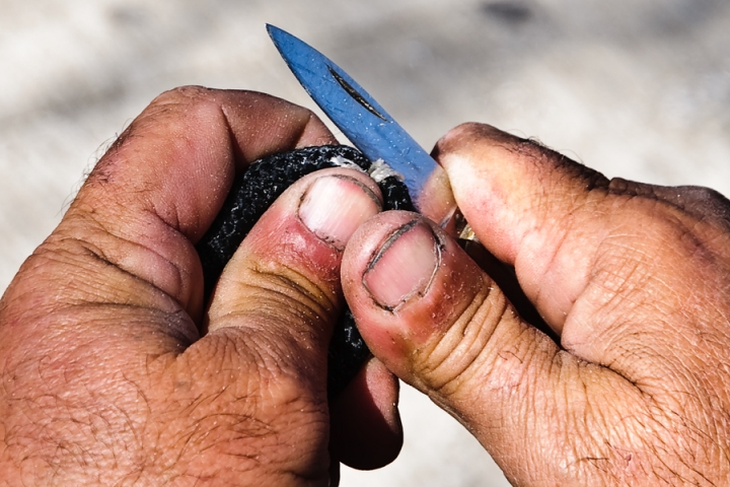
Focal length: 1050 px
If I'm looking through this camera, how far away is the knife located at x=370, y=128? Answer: Measured from the camera, the knife located at x=370, y=128 is 0.233 m away.
